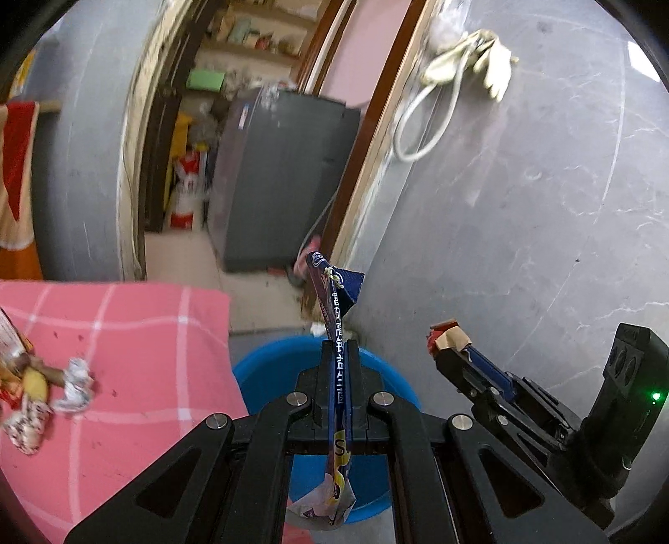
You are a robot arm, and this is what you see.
The range from the camera to the surface at <231, 232> is 100 cm.
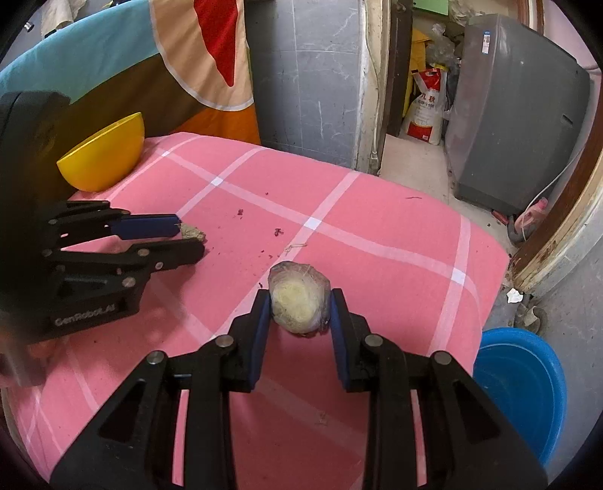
The range from the camera to the surface at <447, 252> is 12 cm.
